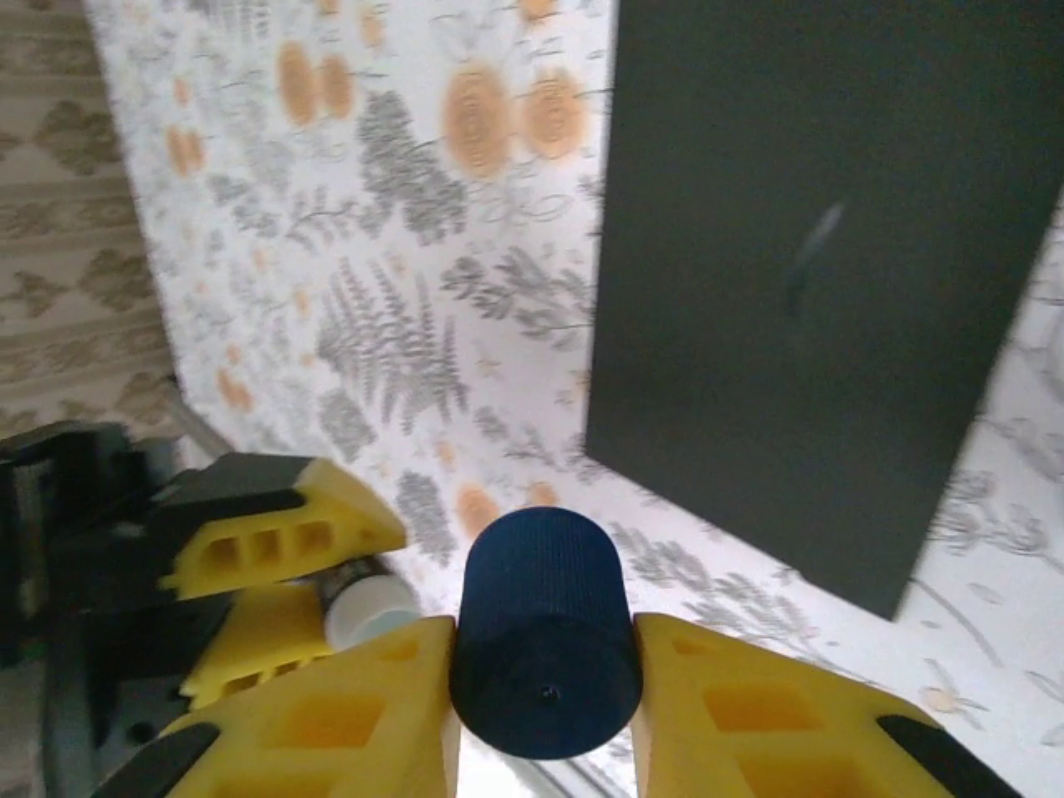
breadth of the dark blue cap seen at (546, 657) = 0.023 metres.
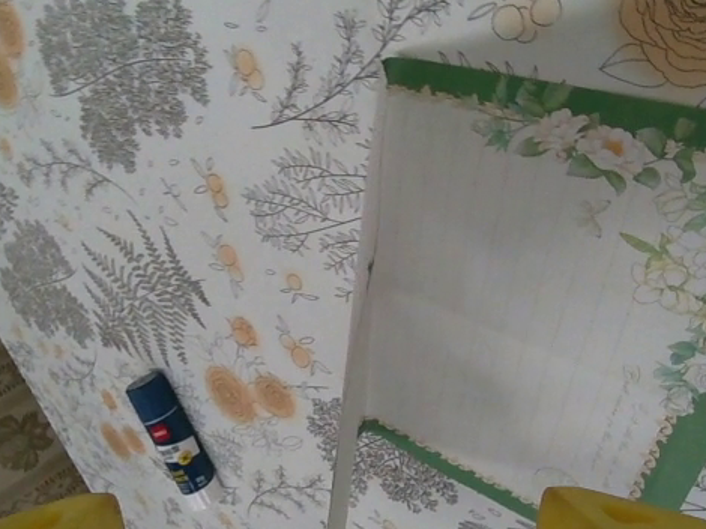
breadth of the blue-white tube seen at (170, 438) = 0.026 metres.
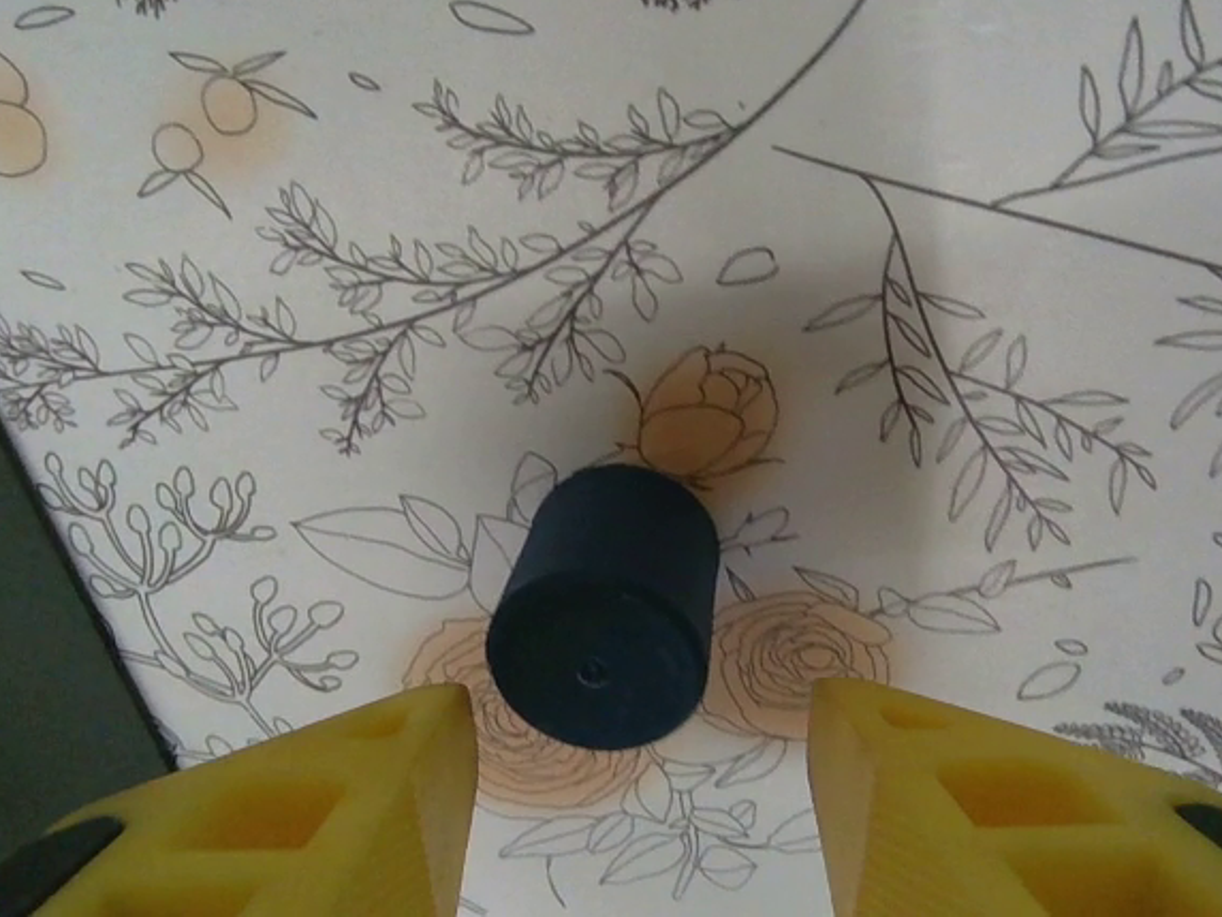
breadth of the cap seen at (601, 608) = 0.023 metres.
